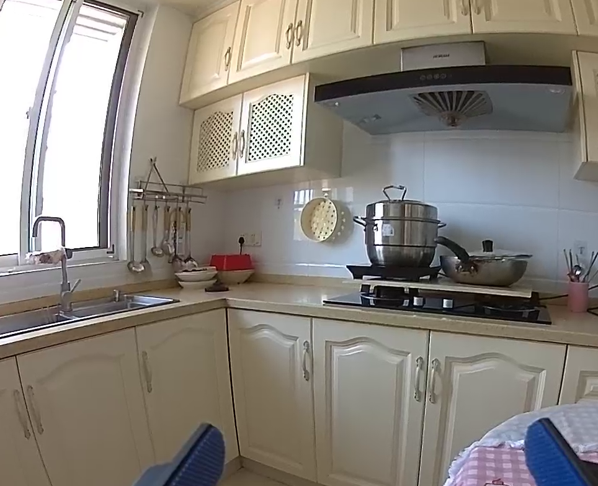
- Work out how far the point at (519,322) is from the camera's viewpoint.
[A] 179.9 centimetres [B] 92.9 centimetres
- B
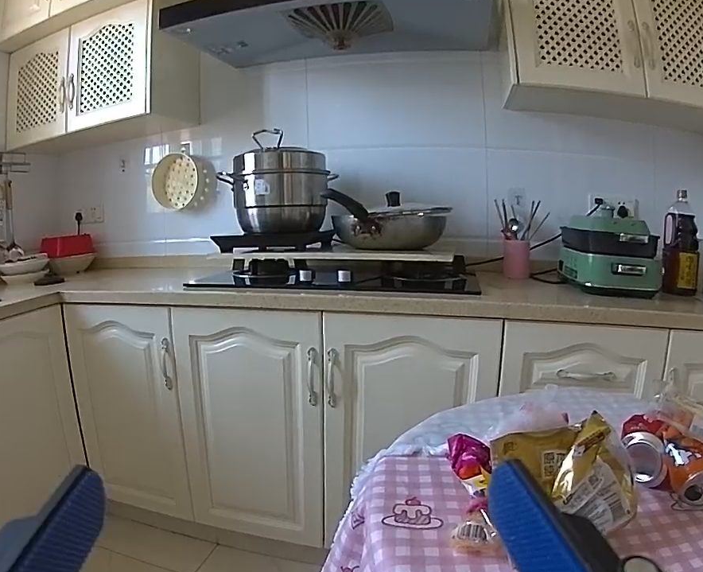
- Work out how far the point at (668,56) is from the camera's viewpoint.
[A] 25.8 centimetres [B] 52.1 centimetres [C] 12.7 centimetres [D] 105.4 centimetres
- D
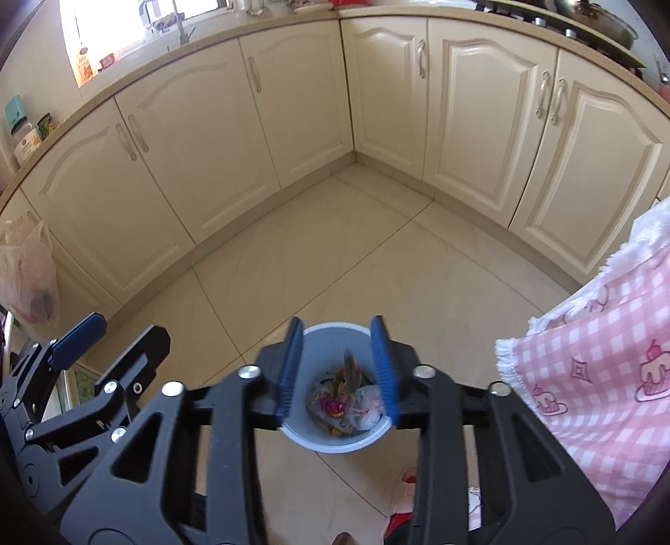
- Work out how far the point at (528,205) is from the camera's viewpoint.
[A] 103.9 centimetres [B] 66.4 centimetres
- B
